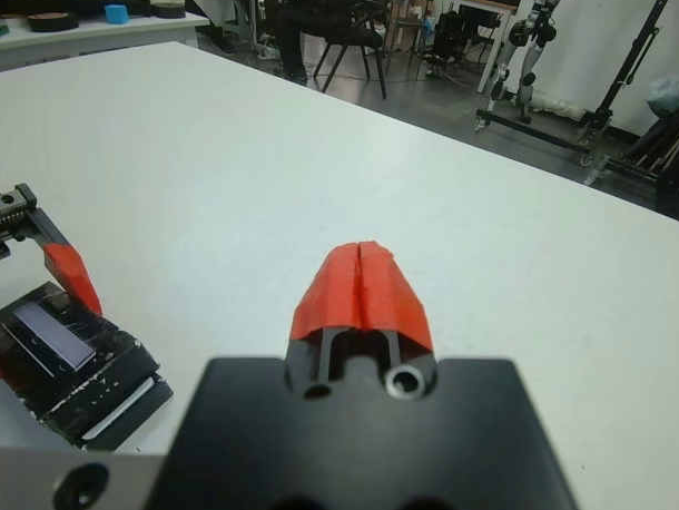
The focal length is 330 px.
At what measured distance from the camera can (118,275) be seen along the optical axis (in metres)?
0.280

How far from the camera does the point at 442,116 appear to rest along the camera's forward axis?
103.83 inches

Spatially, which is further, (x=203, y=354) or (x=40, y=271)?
(x=40, y=271)

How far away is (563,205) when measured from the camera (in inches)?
17.11

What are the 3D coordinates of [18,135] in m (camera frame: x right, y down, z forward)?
(-0.412, -0.153, 0.448)

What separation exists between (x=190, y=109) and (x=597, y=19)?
309.1 centimetres

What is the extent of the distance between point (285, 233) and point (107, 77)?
0.551 meters

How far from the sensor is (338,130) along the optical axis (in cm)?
54.8

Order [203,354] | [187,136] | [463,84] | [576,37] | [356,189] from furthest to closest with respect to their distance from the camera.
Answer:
1. [463,84]
2. [576,37]
3. [187,136]
4. [356,189]
5. [203,354]

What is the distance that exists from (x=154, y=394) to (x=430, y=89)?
137.51 inches

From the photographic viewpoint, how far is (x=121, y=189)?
0.373 m

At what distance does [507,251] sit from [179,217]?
0.341 metres

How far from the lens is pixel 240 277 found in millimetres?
290

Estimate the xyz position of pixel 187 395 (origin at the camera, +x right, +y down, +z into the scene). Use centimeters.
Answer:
(-9.6, 8.9, 20.9)

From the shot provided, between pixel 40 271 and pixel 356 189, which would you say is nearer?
pixel 40 271

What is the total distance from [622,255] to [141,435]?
481 millimetres

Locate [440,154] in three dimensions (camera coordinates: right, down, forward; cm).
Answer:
(15.6, -15.5, 52.0)

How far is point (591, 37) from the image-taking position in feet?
7.884

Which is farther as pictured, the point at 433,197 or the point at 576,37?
the point at 576,37

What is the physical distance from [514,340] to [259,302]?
8.30 inches

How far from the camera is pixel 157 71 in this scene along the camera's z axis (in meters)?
0.681

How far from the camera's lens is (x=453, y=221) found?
385 mm

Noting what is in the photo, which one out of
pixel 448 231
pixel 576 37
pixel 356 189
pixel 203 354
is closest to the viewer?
pixel 203 354
